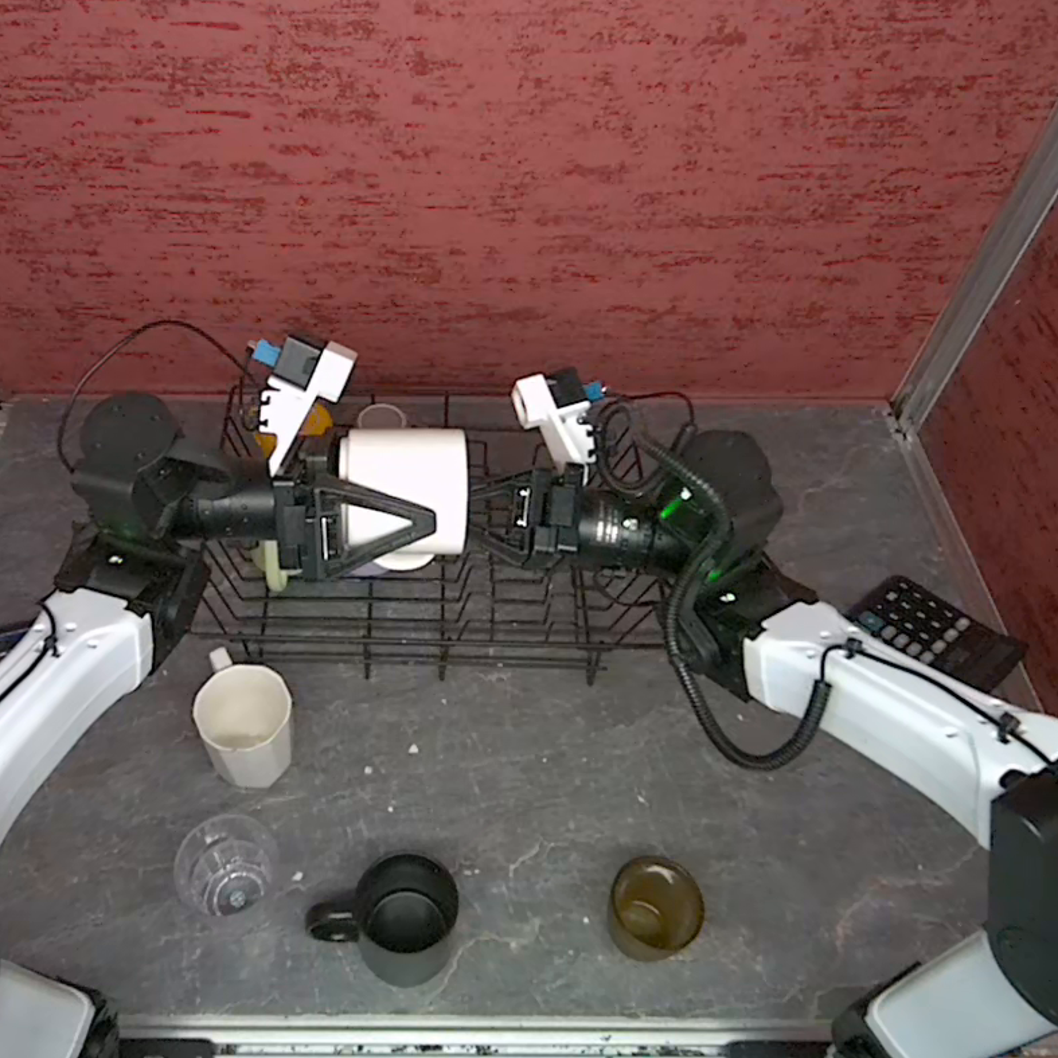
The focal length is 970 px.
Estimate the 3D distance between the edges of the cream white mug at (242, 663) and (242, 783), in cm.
10.4
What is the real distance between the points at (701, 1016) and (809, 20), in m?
0.883
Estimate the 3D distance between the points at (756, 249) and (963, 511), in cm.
42.2
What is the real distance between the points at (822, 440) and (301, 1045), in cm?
89.9
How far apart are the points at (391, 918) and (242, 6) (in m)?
0.819
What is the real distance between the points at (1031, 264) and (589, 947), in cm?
85.7
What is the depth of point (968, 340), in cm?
116.7
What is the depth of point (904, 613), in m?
1.026
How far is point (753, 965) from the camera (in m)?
0.822
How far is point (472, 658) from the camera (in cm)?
100.5
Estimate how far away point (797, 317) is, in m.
1.175
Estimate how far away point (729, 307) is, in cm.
116.2
